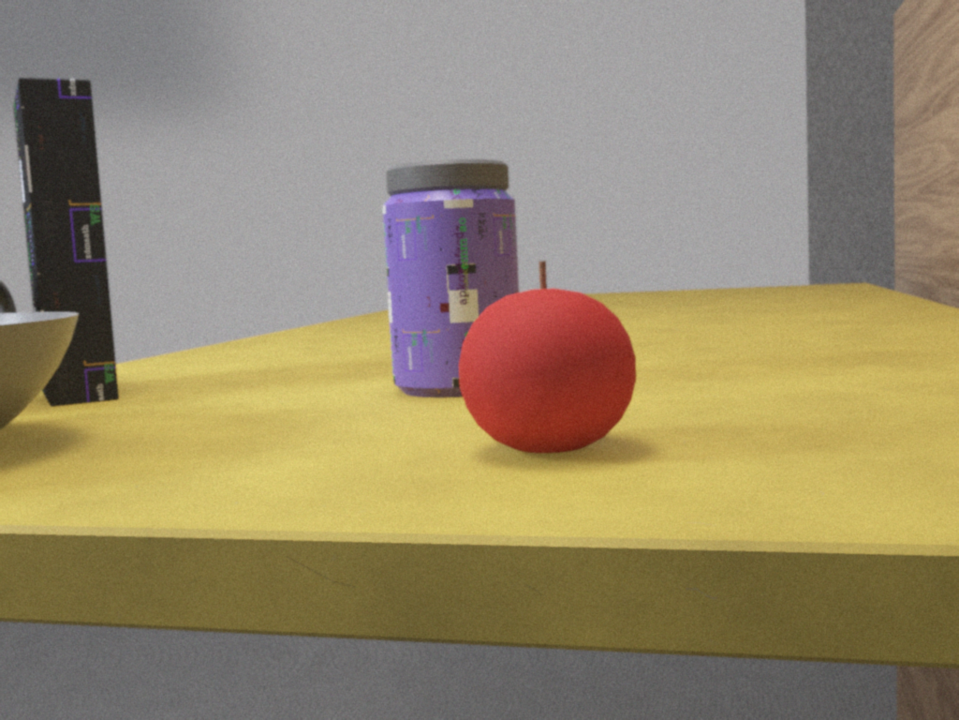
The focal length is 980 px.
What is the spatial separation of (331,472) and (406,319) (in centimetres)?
17.6

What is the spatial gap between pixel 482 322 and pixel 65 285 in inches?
12.16

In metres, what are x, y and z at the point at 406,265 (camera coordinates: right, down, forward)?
(-0.037, -0.048, 0.504)

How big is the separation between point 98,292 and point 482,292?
0.224 meters

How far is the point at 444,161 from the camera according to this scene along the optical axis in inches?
19.46

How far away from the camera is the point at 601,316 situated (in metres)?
0.340

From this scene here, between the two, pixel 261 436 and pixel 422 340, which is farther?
pixel 422 340

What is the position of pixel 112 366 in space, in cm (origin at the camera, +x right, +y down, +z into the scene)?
(-20.9, 0.3, 56.2)

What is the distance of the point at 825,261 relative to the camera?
5.083m

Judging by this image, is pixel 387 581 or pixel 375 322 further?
pixel 375 322

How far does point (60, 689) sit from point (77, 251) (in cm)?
195.5

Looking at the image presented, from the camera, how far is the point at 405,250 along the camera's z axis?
1.650ft

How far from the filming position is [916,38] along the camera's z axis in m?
1.320

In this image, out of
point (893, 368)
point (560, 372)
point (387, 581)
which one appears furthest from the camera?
point (893, 368)

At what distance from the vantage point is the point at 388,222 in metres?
0.513

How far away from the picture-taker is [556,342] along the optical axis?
1.075 ft

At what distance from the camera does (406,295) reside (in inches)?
19.93
